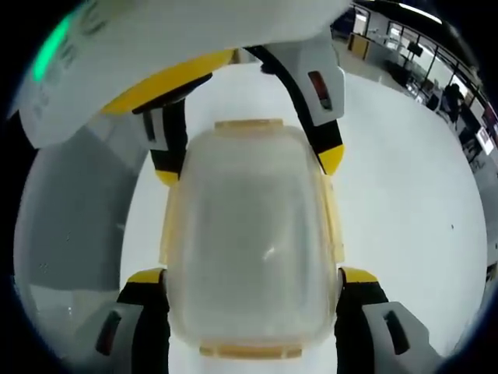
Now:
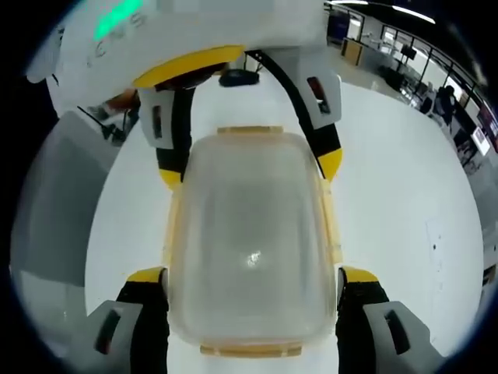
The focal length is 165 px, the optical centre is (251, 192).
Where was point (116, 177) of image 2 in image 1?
hidden
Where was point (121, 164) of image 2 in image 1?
hidden
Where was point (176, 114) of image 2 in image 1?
on the gripper
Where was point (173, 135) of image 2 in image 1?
on the gripper
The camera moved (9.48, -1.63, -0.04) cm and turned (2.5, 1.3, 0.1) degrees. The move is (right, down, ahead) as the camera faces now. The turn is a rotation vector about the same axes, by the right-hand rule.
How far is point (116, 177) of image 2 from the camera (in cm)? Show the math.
Match in image 1: hidden, so can't triangulate
Depth by eye ≈ 22.3 cm
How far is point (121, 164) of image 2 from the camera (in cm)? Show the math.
Match in image 1: hidden, so can't triangulate
Depth by eye ≈ 23.6 cm
